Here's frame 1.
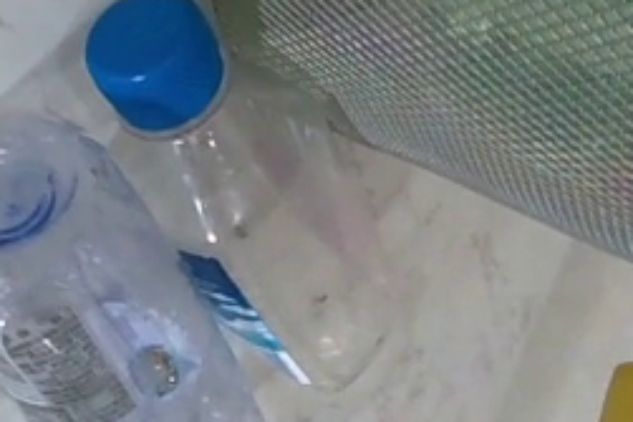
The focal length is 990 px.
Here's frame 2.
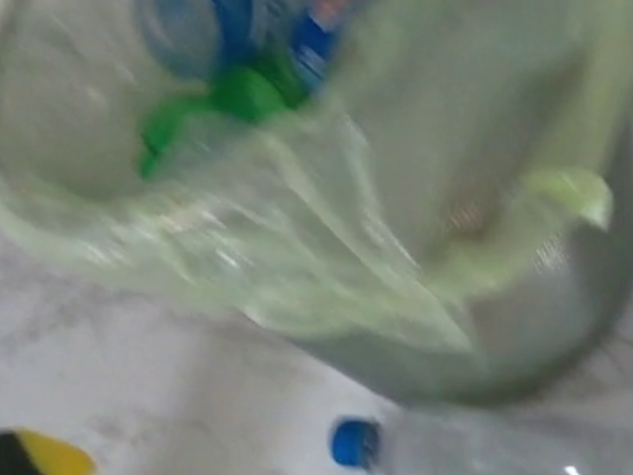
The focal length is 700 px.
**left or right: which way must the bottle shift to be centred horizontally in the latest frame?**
Left

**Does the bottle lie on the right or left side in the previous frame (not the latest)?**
Left

